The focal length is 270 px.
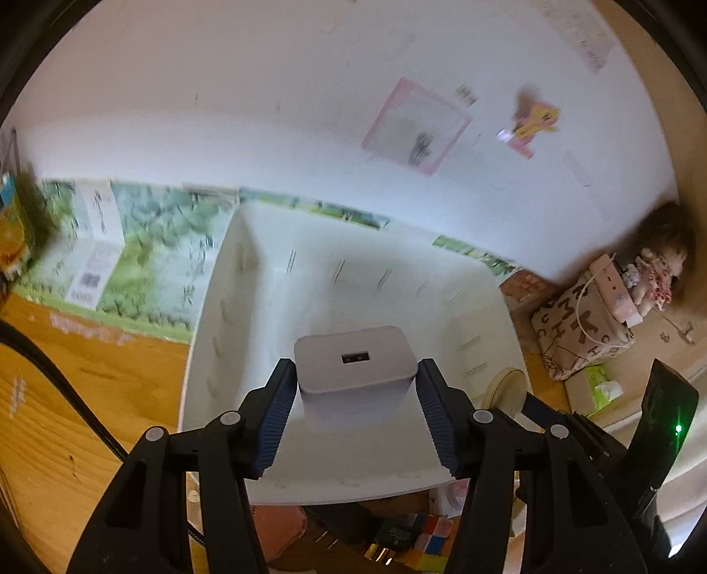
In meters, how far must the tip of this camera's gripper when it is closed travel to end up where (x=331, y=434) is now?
0.140

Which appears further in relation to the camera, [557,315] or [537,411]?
[557,315]

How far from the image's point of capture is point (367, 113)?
0.179 m

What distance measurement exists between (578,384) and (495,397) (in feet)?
1.333

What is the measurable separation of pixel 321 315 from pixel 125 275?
241 millimetres

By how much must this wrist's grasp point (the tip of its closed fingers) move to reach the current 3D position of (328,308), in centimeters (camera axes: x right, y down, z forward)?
(-3.0, -2.0, 17.9)

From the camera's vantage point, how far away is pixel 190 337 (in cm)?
23.1

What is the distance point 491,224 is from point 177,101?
1.119ft

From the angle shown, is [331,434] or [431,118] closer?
[431,118]

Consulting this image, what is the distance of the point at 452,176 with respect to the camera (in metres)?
0.230

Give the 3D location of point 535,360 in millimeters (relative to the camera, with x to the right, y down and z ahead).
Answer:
(332, 120, 407)

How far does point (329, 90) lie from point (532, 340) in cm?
51.1

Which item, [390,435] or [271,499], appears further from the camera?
[390,435]

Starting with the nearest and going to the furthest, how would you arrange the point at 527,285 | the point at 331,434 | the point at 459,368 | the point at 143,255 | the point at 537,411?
1. the point at 537,411
2. the point at 331,434
3. the point at 143,255
4. the point at 459,368
5. the point at 527,285

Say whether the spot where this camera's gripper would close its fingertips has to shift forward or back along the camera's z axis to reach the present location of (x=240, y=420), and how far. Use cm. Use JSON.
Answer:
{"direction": "back", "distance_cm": 5.9}

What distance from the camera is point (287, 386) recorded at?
3.89 inches

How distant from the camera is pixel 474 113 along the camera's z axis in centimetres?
17.6

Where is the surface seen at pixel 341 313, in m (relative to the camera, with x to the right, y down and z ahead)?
(-0.014, 0.021, 0.314)

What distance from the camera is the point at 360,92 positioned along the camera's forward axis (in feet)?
0.539

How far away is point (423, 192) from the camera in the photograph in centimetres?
24.6

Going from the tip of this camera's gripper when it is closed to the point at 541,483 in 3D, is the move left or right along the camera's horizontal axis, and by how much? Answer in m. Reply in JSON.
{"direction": "right", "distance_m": 0.051}

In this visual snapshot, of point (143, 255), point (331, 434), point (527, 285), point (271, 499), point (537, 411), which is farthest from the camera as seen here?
point (527, 285)

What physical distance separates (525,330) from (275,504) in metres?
0.491

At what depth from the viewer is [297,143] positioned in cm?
19.6

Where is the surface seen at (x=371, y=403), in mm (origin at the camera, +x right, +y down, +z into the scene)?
(8, 47, 112)

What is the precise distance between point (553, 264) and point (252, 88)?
45.5 cm

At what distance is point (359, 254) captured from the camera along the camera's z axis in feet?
0.996
